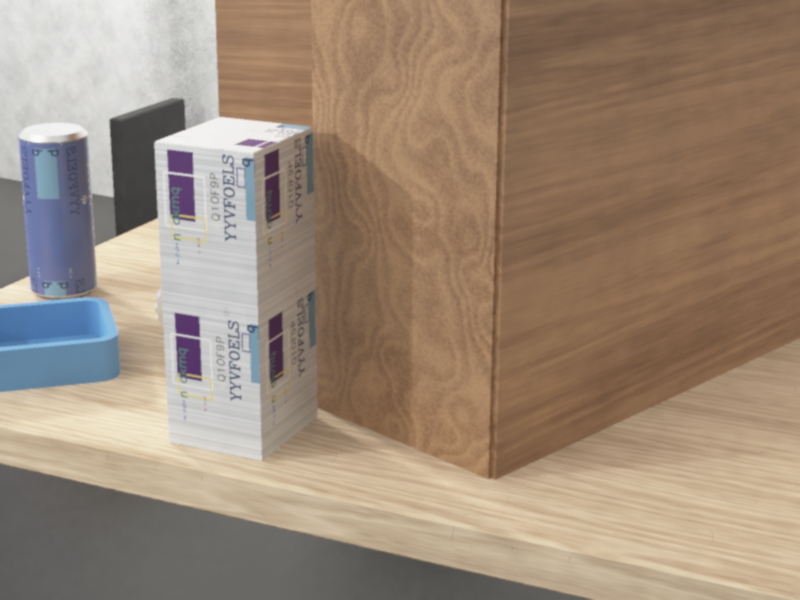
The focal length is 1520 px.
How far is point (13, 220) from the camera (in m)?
4.385
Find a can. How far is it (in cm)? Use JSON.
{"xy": [58, 210], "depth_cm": 118.3}
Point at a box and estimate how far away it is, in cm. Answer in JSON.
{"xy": [238, 284], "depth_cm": 89.7}
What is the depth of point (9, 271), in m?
3.939
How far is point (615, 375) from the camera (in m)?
0.974
